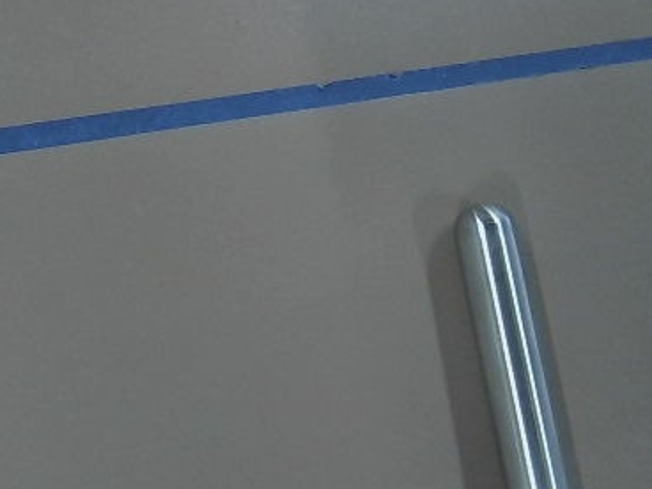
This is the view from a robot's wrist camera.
Depth of the point at (349, 153) from the viewer?
Options: 13.2 inches | 22.7 inches | 39.1 inches
13.2 inches
Distance of the point at (408, 263) from the lens?
Options: 13.4 inches | 7.6 inches
13.4 inches
what depth is the point at (206, 172) at
Options: 12.5 inches | 19.4 inches
12.5 inches
does the camera sit more than 24 inches from the point at (636, 436)
Options: Yes | No
No
Taking 9 inches as the threshold, is the point at (394, 229) beyond it from the camera?
Options: Yes | No
Yes
How far is the point at (411, 319) from me, looking through this camera?
Options: 13.4 inches | 6.4 inches
13.4 inches
